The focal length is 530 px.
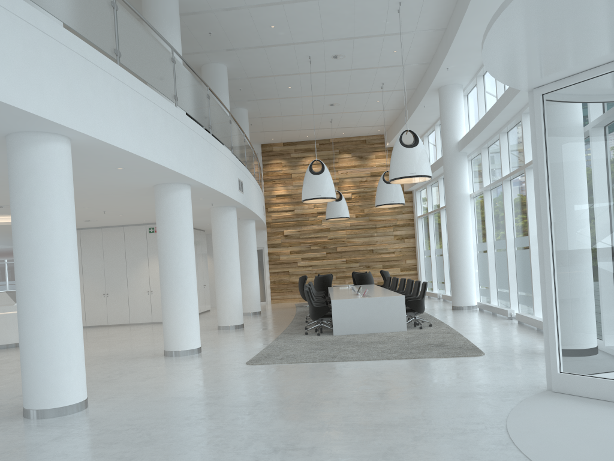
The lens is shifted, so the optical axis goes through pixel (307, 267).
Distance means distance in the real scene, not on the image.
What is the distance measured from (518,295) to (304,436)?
352 inches

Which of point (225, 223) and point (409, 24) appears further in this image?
point (225, 223)

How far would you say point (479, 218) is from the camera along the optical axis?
48.6 feet

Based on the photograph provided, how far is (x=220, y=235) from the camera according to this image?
13.3 meters

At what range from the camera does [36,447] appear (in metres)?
4.74

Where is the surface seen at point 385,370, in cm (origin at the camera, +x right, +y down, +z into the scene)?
(105, 138, 711)

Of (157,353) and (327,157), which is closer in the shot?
(157,353)

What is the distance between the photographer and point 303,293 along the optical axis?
19.0 m

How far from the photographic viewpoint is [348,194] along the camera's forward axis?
2206 cm

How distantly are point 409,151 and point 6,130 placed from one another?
7295mm

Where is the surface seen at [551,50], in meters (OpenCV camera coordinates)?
(2.05, -1.82, 4.46)

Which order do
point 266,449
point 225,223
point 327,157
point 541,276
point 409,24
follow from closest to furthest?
point 266,449, point 541,276, point 409,24, point 225,223, point 327,157

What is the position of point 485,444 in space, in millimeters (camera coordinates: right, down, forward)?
(1372, 1361, 4089)

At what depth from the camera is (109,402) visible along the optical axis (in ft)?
20.7

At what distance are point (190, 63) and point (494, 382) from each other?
10.9m

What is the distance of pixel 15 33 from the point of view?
16.3 ft

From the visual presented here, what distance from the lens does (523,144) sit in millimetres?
10596

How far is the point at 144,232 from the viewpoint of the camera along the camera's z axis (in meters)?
16.3

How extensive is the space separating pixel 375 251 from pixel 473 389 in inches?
645

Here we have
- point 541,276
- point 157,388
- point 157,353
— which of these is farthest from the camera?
point 157,353

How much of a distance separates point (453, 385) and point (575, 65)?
3491 mm

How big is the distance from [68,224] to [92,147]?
1.21m
